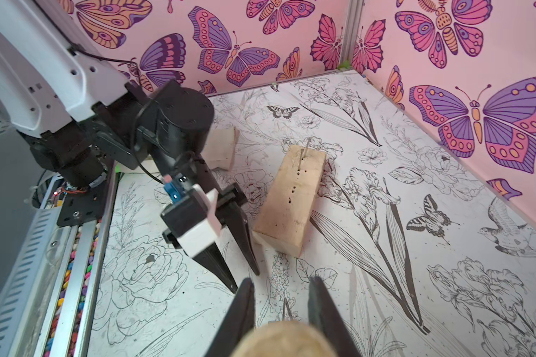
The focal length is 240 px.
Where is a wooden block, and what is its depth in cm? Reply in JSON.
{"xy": [281, 223], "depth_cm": 38.3}
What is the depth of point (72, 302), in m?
0.34
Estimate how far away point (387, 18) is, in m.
0.67
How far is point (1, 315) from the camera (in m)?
0.33
